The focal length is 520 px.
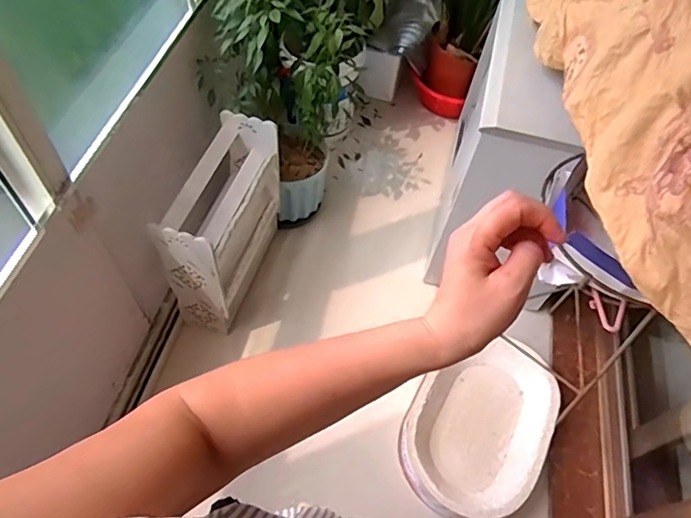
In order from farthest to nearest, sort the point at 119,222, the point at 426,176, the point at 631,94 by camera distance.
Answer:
the point at 426,176, the point at 119,222, the point at 631,94

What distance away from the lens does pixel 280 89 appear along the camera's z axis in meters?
1.654

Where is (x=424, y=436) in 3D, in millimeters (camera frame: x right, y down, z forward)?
(221, 501, 1457)

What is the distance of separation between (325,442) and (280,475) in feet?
0.496

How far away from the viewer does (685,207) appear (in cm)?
66.0

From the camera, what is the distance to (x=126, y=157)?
1.145m

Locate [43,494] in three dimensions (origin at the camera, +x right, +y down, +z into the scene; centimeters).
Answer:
(-17.0, 13.2, 28.1)

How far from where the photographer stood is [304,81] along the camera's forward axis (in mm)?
1456

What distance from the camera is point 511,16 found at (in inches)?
56.61

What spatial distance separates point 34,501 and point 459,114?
2129 millimetres

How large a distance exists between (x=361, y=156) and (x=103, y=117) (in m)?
1.177

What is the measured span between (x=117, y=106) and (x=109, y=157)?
4.77 inches

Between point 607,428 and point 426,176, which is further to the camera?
point 426,176

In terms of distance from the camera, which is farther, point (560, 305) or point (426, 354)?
point (560, 305)

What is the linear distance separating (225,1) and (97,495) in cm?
128.1

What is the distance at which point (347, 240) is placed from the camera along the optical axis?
72.31 inches

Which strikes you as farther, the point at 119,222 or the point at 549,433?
the point at 549,433

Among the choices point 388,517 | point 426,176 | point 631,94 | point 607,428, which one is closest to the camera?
point 631,94

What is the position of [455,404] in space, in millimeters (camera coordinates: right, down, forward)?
(327, 434, 1546)

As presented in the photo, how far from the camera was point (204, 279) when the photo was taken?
1366 mm

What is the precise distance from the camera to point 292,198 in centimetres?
171.9

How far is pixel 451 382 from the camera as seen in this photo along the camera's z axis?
1577 millimetres

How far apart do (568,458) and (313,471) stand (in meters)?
0.757
